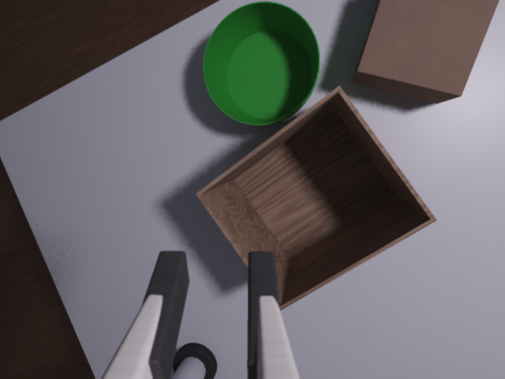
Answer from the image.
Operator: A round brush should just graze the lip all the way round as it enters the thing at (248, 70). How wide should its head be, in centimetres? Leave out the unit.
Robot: 17.0
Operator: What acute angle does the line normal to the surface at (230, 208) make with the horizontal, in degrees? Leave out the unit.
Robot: 0
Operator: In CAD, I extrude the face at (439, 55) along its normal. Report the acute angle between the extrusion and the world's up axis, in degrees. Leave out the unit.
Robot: 0
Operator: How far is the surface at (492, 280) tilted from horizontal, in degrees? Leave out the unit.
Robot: 0
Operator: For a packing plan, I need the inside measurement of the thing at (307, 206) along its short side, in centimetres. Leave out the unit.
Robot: 17.9
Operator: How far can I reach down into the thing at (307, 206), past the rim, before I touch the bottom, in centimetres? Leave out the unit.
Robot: 18.0
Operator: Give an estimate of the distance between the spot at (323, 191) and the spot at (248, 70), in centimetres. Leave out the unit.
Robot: 24.4
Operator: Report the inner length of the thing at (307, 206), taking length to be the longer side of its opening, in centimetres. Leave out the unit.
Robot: 21.1
